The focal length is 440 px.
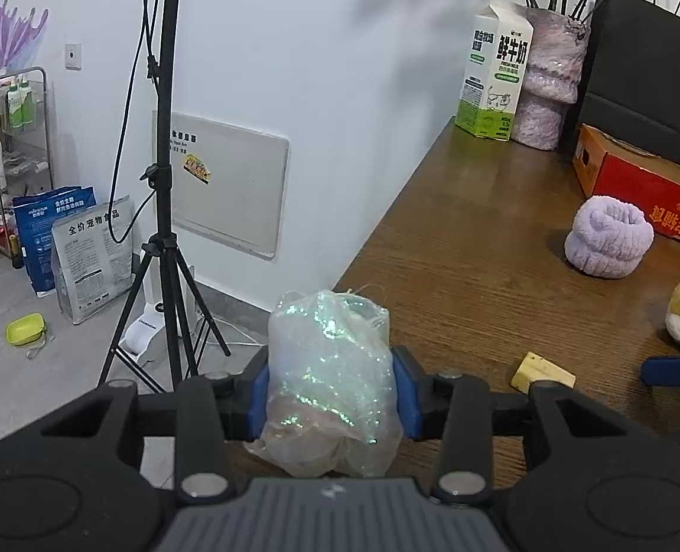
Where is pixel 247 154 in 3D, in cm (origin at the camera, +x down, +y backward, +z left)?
(-29.2, -101.8, 22.4)

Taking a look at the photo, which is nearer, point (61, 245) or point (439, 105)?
point (439, 105)

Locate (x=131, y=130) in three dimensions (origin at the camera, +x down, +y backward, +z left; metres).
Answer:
(-0.413, -1.122, 0.604)

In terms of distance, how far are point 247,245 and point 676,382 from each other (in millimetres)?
1060

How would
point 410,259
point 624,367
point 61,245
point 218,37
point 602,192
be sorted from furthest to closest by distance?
point 61,245 > point 218,37 > point 602,192 > point 410,259 > point 624,367

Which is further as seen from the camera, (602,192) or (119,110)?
(119,110)

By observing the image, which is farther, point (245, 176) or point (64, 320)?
point (64, 320)

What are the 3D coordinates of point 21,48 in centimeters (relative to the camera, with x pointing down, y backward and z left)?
(-80.3, -112.4, 115.9)

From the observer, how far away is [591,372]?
228 millimetres

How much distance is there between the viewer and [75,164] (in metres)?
1.271

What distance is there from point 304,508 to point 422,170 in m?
0.449

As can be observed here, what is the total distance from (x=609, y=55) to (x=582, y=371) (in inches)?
24.03

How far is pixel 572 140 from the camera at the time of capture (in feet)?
2.159

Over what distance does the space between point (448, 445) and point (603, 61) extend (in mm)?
750

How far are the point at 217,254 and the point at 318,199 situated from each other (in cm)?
37.5

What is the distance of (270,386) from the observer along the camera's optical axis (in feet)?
0.409

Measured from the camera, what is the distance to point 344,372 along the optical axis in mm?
127

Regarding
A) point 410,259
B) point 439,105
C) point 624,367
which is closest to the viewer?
point 624,367

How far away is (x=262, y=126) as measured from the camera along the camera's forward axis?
0.979 m

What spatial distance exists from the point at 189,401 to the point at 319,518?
0.045 m

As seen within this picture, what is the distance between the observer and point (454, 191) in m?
0.430

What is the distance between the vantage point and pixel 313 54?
0.855m

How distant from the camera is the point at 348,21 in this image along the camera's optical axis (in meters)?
0.793
